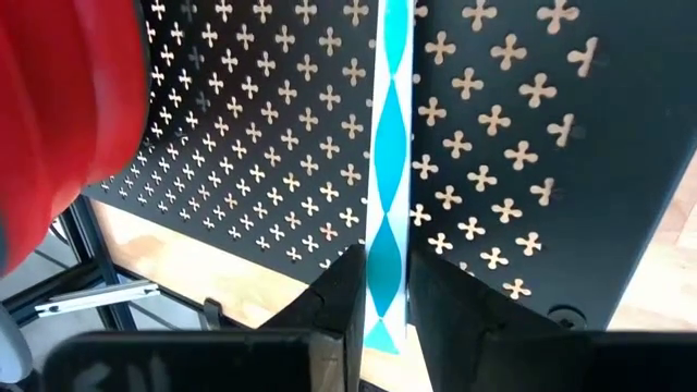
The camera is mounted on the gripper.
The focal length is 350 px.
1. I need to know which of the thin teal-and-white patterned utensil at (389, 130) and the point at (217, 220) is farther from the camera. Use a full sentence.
In this photo, of the thin teal-and-white patterned utensil at (389, 130) and the point at (217, 220), the more distant one is the point at (217, 220).
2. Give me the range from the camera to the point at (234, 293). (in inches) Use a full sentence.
From where the picture was taken, the point at (234, 293) is about 16.8 in away.
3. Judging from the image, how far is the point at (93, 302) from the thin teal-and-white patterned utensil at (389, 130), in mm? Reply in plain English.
Straight-line distance, the point at (93, 302) to the thin teal-and-white patterned utensil at (389, 130): 581 mm.
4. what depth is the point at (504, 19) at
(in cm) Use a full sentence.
Looking through the camera, the point at (504, 19) is about 7.5 cm away.
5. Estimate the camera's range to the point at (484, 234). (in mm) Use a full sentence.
Measured from the camera, the point at (484, 234) is 99 mm away.
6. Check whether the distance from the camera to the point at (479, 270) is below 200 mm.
Yep
